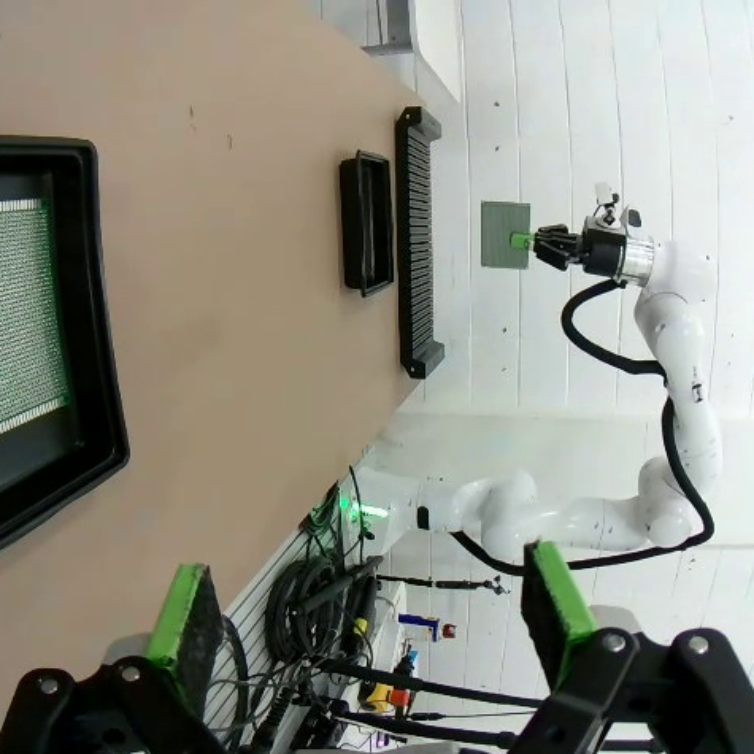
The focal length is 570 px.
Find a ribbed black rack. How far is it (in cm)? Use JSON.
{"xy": [416, 127], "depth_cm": 92.6}
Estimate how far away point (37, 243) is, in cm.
26.8
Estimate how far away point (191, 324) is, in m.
0.422
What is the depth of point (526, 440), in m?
2.197
